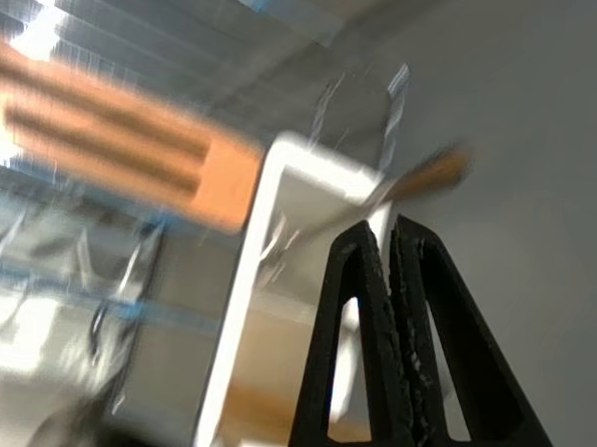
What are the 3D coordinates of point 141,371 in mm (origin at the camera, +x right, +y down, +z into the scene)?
(-105, 99, 434)

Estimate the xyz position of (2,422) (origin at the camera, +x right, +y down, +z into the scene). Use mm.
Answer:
(-375, 253, 829)

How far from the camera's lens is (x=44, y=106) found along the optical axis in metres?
0.285

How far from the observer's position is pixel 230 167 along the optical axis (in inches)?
12.40

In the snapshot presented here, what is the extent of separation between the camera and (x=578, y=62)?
30.3 cm

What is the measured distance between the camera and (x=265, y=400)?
1.180ft

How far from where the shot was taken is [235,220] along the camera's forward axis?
1.035 ft

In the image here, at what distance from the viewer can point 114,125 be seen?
29.4cm

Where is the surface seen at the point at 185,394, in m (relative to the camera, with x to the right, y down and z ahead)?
(-0.065, 0.099, 0.372)

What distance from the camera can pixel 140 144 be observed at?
29.8 centimetres

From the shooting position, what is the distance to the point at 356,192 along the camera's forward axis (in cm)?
34.9

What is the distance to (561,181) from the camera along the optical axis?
0.286 m
